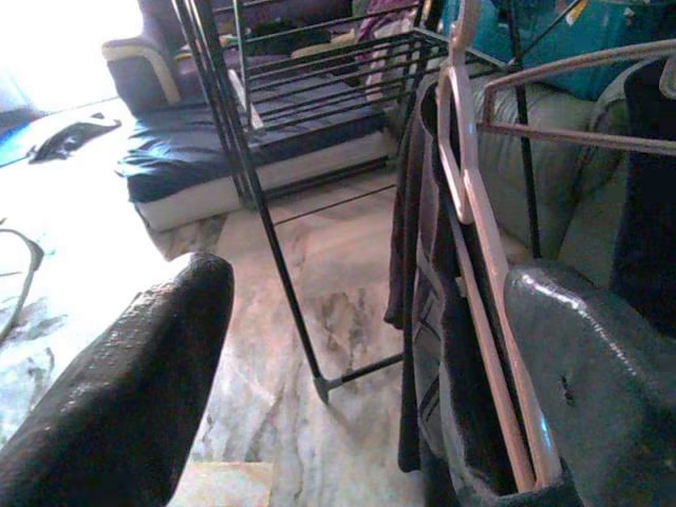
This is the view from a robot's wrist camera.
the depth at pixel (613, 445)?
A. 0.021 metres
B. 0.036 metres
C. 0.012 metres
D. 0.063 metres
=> D
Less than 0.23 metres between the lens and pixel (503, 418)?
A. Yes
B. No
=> A
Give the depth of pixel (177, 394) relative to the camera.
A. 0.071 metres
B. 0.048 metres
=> A
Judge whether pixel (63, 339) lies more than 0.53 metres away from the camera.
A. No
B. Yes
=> B
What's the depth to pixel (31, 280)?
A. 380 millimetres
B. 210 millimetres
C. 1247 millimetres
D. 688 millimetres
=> C
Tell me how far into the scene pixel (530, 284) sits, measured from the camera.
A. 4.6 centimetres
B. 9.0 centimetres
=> B
